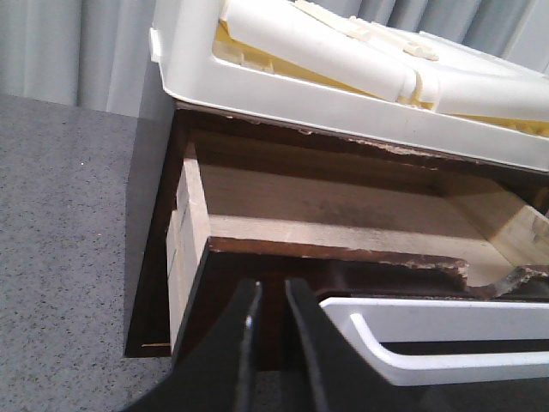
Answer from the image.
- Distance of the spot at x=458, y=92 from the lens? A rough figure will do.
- 31cm.
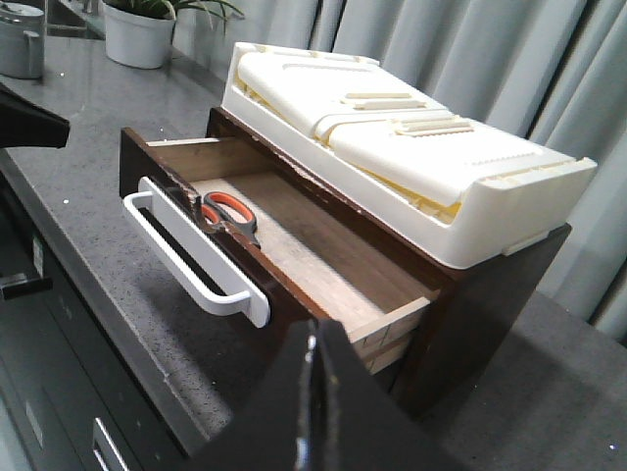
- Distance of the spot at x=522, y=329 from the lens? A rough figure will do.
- 70cm.
